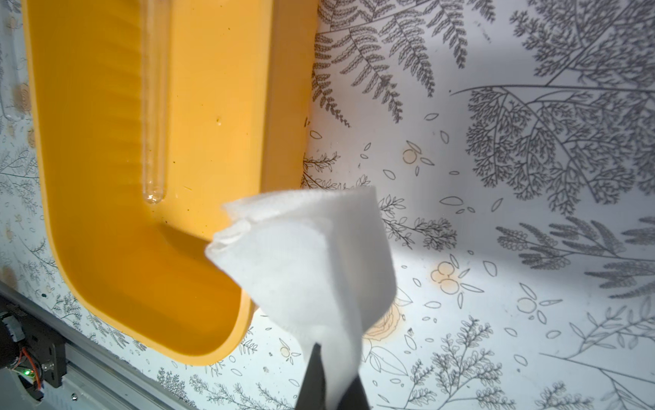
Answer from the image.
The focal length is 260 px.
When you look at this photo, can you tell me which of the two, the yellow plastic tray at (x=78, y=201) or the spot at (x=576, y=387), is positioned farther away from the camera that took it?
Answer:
the yellow plastic tray at (x=78, y=201)
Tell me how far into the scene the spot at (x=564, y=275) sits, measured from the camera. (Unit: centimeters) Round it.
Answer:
12 cm
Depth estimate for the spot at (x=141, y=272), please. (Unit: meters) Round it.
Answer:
0.19 m
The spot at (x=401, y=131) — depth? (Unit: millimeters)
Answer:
143 mm
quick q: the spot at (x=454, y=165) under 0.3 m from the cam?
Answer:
yes
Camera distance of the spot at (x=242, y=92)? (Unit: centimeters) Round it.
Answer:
17 cm
